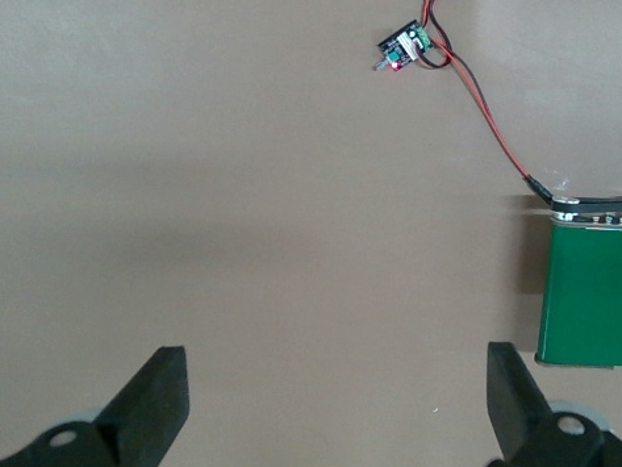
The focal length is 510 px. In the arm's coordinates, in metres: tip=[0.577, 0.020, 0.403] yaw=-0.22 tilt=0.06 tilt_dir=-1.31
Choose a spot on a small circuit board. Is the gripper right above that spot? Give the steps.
Small circuit board: pixel (410, 42)
Where the gripper would land: (353, 167)
Error right in the picture ≈ 0.065 m
Error up in the picture ≈ 0.134 m
Picture right, in the arm's axes = (cos(yaw), sin(yaw)) = (cos(-0.22), sin(-0.22)) = (0.976, -0.218)
Picture up, in the arm's axes = (-sin(yaw), cos(yaw)) = (0.218, 0.976)
Move = error right × picture right + error up × picture up = 0.065 × (0.976, -0.218) + 0.134 × (0.218, 0.976) = (0.093, 0.117) m
Goal = tip + move = (0.577, 0.020) + (0.093, 0.117) = (0.670, 0.137) m
Length of the move = √(0.093² + 0.117²) = 0.149 m
Lined up (within 0.02 m)? 0.149 ≥ 0.02, so no
